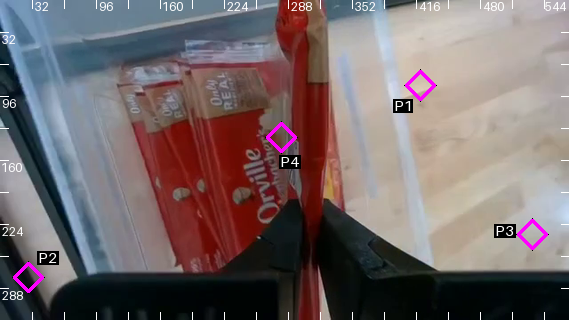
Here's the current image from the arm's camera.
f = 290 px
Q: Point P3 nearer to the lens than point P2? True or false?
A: False
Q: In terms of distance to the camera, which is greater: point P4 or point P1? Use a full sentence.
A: In terms of distance to the camera, between point P4 and point P1 the larger belongs to point P1.
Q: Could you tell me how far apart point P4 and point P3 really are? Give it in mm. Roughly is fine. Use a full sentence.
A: In the real scene, point P4 and point P3 are separated by 530 mm, point to point.
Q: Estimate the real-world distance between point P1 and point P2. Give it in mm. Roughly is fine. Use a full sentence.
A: Measured in 3D, the distance from point P1 to point P2 is 464 mm.
